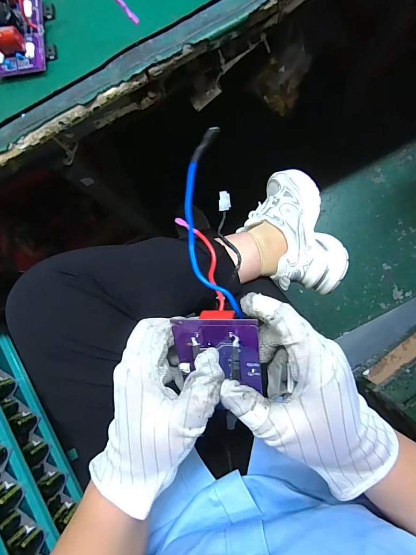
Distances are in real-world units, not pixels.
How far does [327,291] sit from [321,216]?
0.604 m

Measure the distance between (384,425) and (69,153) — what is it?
454 millimetres

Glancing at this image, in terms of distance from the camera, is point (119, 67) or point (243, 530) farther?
point (119, 67)

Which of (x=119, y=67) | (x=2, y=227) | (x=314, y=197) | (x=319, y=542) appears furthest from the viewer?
(x=2, y=227)

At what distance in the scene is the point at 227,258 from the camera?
463 mm

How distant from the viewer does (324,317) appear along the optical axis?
3.326 ft

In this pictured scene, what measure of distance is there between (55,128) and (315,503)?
467mm

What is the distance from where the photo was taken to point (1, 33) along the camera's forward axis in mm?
322

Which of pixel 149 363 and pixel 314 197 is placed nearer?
pixel 149 363

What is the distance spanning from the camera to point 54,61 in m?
0.351

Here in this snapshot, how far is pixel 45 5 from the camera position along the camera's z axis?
35.1cm

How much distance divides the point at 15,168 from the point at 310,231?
0.446 metres

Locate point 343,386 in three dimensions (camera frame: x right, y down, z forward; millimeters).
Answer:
(87, 69, 195)

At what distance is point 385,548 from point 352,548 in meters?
0.024

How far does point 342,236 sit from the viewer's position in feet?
3.341

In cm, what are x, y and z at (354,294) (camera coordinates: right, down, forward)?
(48.0, 5.7, 100.4)

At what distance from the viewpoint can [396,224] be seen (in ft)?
3.307

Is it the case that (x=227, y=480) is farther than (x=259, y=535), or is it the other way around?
(x=227, y=480)

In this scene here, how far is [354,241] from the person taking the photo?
3.334 ft

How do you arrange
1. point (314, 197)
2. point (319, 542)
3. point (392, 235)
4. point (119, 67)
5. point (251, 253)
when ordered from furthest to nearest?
point (392, 235) > point (314, 197) > point (251, 253) > point (119, 67) > point (319, 542)

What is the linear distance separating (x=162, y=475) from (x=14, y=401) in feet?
2.626

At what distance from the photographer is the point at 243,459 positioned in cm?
32.3

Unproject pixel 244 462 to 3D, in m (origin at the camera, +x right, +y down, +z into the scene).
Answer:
(0.038, 0.195, 0.322)
